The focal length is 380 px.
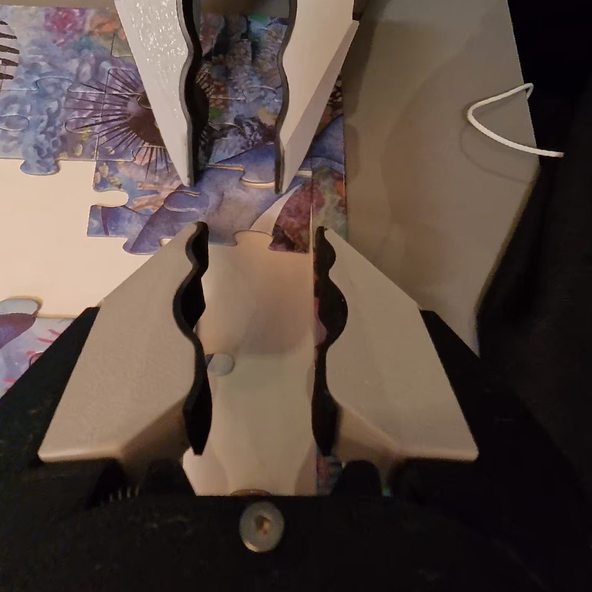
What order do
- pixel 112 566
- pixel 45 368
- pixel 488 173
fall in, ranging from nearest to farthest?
pixel 112 566 < pixel 45 368 < pixel 488 173

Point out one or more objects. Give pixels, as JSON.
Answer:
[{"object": "white cord", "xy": [495, 136]}]

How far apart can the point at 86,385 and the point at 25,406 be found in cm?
1.0

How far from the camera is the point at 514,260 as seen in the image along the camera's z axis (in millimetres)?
160

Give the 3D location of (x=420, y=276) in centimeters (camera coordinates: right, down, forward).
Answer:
(5.1, -0.9, 16.3)

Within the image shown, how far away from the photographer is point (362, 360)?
0.08 metres

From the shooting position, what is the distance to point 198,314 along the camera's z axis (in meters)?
0.10

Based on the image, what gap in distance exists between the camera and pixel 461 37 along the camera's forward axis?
0.19 m

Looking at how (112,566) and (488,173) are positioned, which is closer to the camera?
(112,566)

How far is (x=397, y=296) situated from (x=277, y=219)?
7.6 cm

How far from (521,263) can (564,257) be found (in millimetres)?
15

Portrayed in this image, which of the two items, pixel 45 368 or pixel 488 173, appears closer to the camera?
pixel 45 368

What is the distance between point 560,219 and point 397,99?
0.09 meters

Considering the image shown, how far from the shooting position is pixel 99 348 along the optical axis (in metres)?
0.08

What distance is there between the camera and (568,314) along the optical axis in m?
0.14

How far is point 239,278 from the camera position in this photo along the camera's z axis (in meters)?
0.15

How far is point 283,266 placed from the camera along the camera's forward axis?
0.16 metres

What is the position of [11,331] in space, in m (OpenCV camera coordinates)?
(-0.111, 0.013, 0.140)
